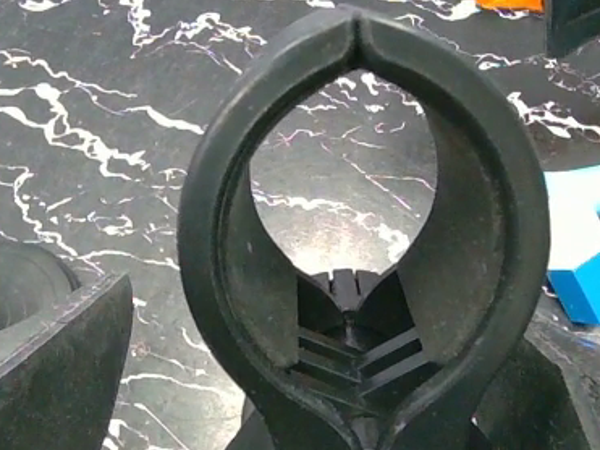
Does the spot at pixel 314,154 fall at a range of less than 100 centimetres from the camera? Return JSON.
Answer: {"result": true}
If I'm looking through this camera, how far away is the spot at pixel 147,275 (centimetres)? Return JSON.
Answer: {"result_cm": 42.6}
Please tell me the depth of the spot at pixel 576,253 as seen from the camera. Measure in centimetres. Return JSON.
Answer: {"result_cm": 37.8}
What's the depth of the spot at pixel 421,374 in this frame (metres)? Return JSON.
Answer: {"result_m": 0.096}
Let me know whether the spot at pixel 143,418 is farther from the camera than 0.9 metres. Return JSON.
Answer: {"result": false}
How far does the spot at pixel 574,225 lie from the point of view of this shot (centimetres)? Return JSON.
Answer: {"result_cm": 38.0}
